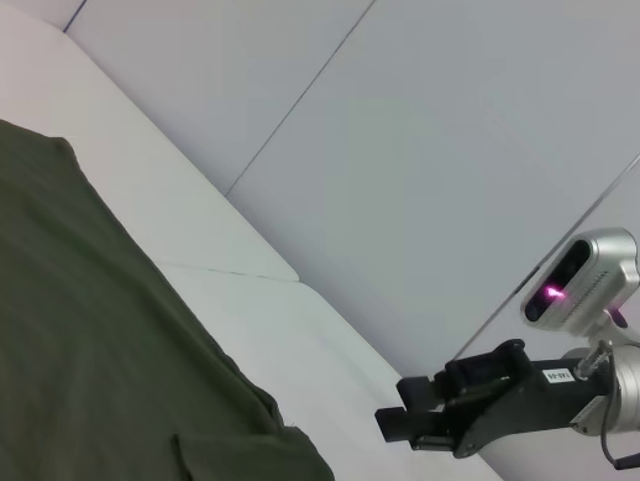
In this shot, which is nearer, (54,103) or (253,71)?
(54,103)

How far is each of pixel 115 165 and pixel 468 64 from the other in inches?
17.04

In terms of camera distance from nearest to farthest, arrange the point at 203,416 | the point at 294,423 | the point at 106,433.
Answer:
the point at 106,433, the point at 203,416, the point at 294,423

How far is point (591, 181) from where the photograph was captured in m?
0.847

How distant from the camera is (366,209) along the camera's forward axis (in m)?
0.956

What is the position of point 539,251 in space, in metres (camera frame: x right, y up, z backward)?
(0.251, -0.013, -0.865)

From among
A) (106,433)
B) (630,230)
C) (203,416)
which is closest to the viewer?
(106,433)

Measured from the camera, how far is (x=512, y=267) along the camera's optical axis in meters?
0.877

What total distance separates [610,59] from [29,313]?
67.8cm

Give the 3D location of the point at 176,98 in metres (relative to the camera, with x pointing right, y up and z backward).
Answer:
(-0.207, 0.205, -1.085)

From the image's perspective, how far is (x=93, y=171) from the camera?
75.5 centimetres

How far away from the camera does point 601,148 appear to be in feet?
2.773

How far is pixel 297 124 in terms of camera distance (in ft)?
3.295

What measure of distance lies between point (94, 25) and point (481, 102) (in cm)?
60.4

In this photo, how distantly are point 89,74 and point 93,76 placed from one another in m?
0.016

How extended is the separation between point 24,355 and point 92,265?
15.4 centimetres

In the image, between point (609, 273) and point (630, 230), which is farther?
point (630, 230)

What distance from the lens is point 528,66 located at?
0.885 metres

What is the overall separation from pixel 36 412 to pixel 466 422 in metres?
0.277

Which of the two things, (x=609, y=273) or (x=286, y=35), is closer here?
(x=609, y=273)

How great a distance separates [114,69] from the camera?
3.701ft

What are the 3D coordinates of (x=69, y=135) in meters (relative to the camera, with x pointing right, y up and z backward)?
(-0.263, 0.111, -0.795)

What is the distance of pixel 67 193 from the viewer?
65.5 cm
